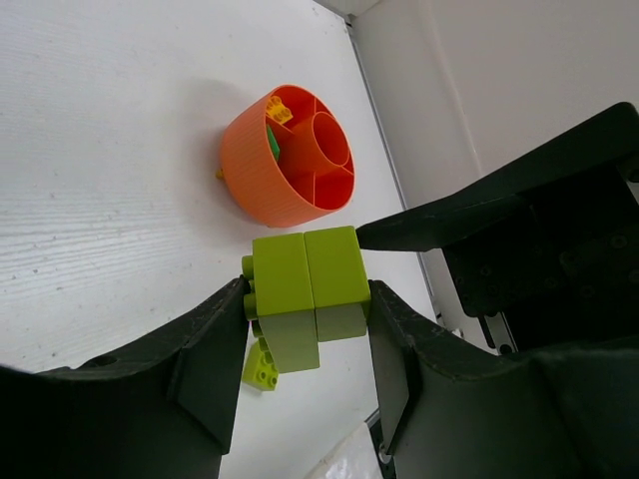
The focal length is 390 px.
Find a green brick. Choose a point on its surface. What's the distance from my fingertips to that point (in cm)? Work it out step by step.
Where the fingertips would meet: pixel (306, 287), depth ≈ 14.9 cm
Green brick: pixel (335, 263), depth ≈ 13.6 cm
Forward = object depth - fingertip depth = 13.6 - 14.9 = -1.3 cm
Right of the fingertips ≈ 1.1 cm
Down from the fingertips ≈ -1.0 cm
Distance = √(forward² + right² + down²) = √((-1.3)² + 1.1² + (-1.0)²) = 2.0 cm
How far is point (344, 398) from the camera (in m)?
0.514
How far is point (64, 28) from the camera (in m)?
0.346
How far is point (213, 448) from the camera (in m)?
0.097
